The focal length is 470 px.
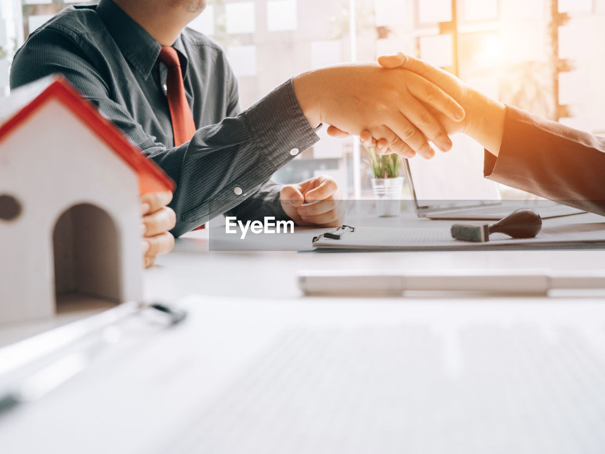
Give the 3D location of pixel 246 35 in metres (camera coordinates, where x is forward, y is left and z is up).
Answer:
(3.22, 0.38, 1.31)

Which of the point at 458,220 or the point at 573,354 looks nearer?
the point at 573,354

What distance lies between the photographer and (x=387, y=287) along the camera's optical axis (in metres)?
0.44

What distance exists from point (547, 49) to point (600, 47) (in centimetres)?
30

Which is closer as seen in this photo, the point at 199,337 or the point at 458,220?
the point at 199,337

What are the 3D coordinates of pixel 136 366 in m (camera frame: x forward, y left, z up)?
(0.28, 0.10, -0.08)

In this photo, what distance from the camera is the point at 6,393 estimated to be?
23cm

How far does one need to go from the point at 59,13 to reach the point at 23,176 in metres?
0.95

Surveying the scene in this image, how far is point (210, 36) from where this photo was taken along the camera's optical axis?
322cm

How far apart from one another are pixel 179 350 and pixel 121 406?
77mm

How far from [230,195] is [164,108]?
1.65 feet

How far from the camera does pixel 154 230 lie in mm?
618

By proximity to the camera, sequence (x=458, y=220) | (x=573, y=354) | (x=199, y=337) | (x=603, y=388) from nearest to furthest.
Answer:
(x=603, y=388)
(x=573, y=354)
(x=199, y=337)
(x=458, y=220)

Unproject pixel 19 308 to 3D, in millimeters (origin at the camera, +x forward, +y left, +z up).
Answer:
(360, 214, -62)

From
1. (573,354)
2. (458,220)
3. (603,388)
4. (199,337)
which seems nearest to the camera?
(603,388)

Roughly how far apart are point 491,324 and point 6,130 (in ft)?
1.23

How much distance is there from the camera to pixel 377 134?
2.99ft

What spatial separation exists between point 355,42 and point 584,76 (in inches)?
56.1

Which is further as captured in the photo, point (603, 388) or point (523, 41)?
point (523, 41)

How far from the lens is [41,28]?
103 cm

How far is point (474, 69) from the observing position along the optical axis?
2.95 meters

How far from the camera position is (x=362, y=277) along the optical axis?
0.45m

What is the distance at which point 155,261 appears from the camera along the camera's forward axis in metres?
0.68
